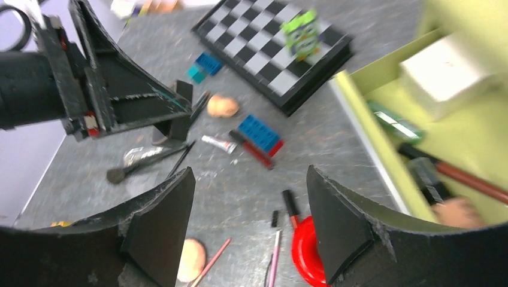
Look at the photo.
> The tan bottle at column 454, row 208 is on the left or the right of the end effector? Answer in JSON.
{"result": "right"}
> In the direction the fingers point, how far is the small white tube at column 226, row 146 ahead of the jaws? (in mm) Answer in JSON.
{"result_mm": 201}
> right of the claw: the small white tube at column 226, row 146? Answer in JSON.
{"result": false}
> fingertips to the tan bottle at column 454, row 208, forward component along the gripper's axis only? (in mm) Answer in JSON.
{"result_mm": 11}
